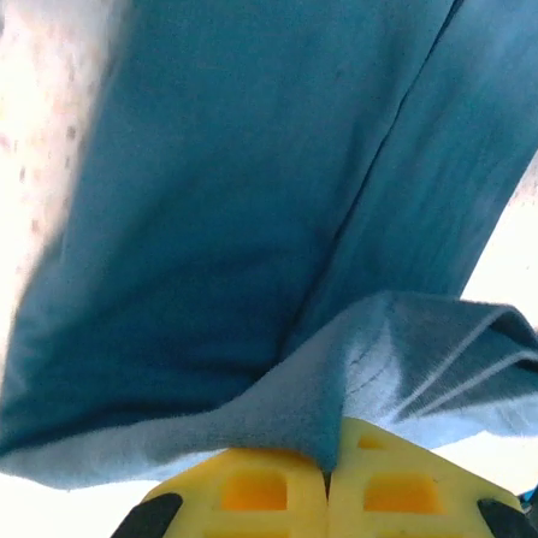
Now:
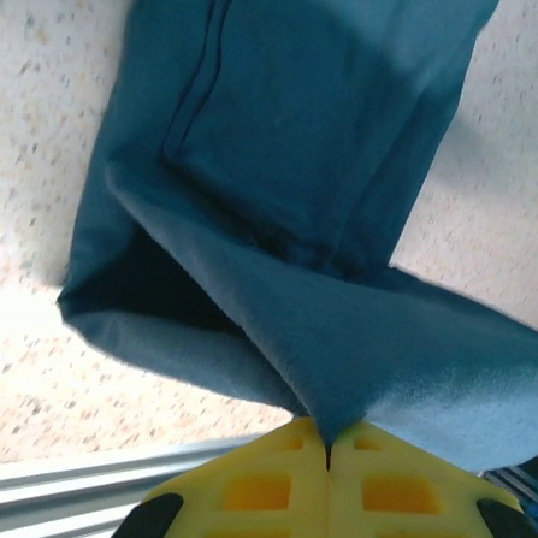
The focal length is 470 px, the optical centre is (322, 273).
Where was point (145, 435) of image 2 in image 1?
out of view
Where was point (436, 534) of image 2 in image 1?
on the gripper
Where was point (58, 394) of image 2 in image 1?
out of view
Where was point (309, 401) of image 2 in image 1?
on the gripper
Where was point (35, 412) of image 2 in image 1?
out of view
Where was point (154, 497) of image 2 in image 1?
on the gripper
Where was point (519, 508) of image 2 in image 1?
on the gripper
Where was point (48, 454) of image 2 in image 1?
out of view
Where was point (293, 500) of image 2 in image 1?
on the gripper
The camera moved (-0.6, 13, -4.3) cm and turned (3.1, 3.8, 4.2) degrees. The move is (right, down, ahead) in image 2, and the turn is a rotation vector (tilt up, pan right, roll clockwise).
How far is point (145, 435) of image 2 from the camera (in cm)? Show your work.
Same point in image 1: out of view, so can't triangulate
Estimated depth ≈ 28.7 cm
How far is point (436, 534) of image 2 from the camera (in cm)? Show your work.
Same point in image 1: it moves with the camera, so can't triangulate
Estimated depth ≈ 5.7 cm
